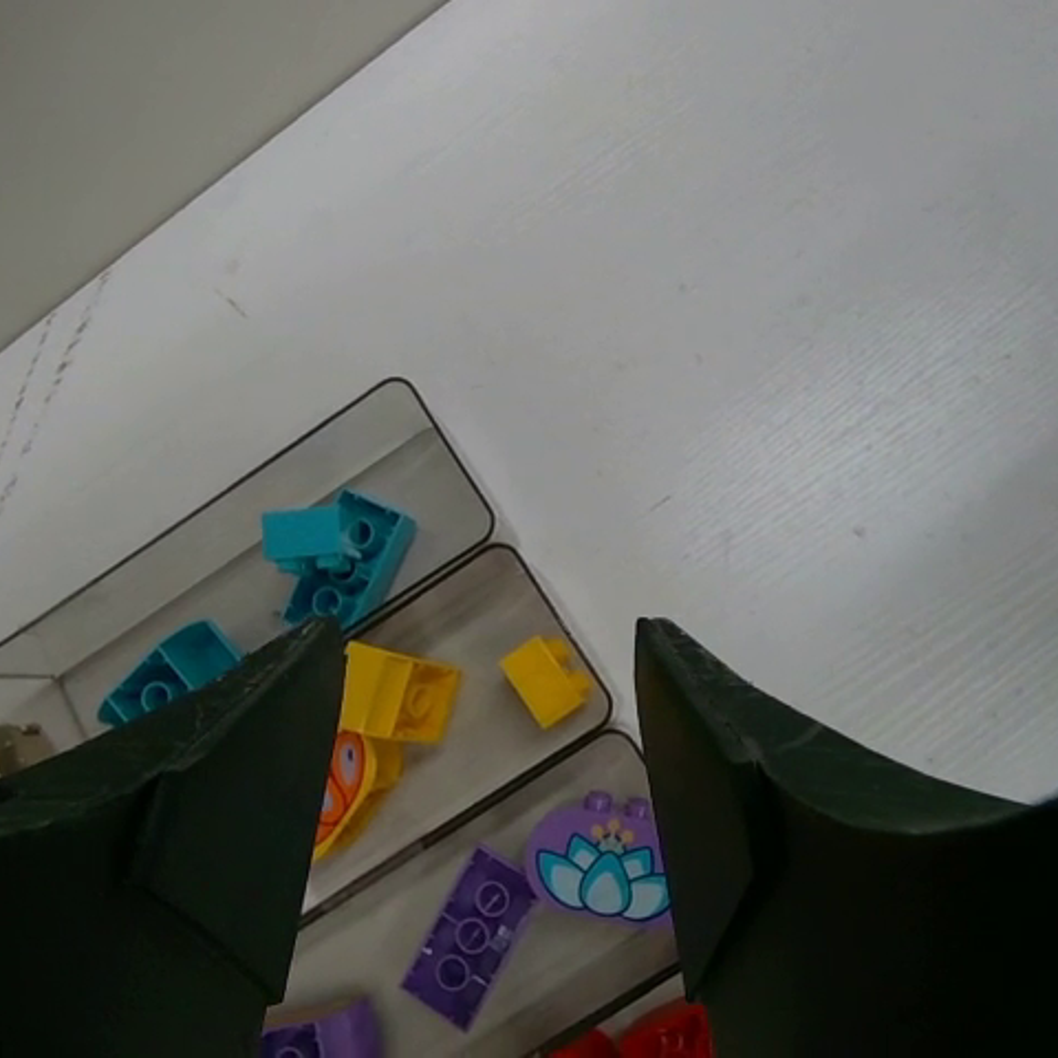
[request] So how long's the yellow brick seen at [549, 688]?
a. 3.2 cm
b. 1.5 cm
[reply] a
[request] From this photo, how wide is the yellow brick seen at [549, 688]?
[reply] 2.2 cm.
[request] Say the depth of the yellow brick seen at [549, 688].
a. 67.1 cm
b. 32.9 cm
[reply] b
